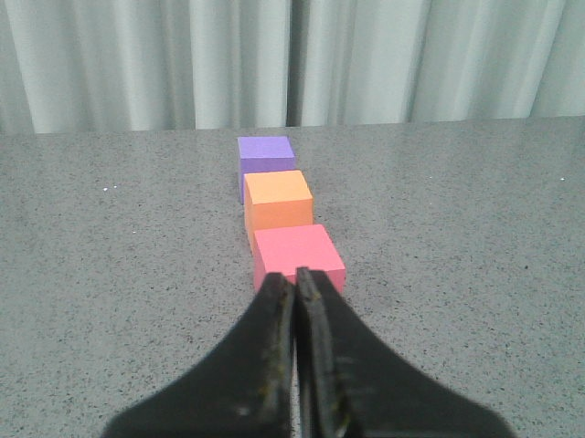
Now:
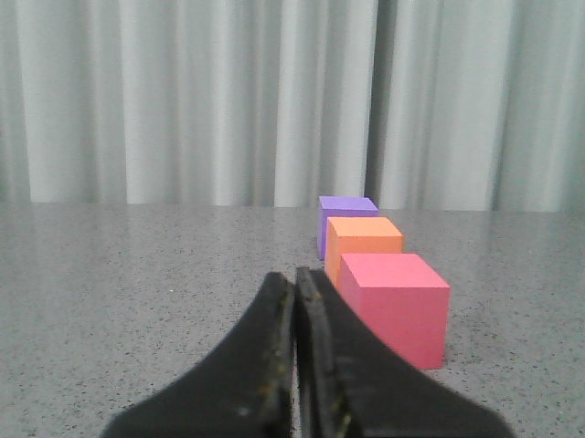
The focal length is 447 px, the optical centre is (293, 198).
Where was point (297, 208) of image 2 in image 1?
[219, 130]
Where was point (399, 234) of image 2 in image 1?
[310, 196]
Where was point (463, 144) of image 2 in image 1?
[383, 58]
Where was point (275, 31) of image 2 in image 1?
out of view
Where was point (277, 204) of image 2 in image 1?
[198, 126]
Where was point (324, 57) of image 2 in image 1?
out of view
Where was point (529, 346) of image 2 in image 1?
[412, 292]
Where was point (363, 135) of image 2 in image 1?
[283, 52]
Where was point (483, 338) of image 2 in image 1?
[376, 287]
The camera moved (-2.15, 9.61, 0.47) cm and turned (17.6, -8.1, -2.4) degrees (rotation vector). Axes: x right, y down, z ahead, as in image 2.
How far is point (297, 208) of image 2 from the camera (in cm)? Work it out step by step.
In image 1: (219, 130)
Lens distortion: small
With the camera's turn undone = (219, 130) rotated by (-17.6, 8.1, 2.4) degrees = (283, 267)
Disparity in y = 267 - 208 = 59 px
Pixels from centre = 267 - 198 = 69 px
Depth = (focal length * move down - pixels from centre * move ahead) / disparity = (447 * 9.61 - 69 * 0.47) / 59 = (4295.67 - 32.43) / 59 = 4263.24 / 59 = 72.3 cm
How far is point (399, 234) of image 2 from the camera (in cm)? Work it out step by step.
In image 1: (310, 196)
Lens distortion: small
With the camera's turn undone = (310, 196) rotated by (-17.6, 8.1, 2.4) degrees = (374, 341)
Disparity in y = 341 - 234 = 107 px
Pixels from centre = 341 - 198 = 143 px
Depth = (focal length * move down - pixels from centre * move ahead) / disparity = (447 * 9.61 - 143 * 0.47) / 107 = (4295.67 - 67.21) / 107 = 4228.46 / 107 = 39.5 cm
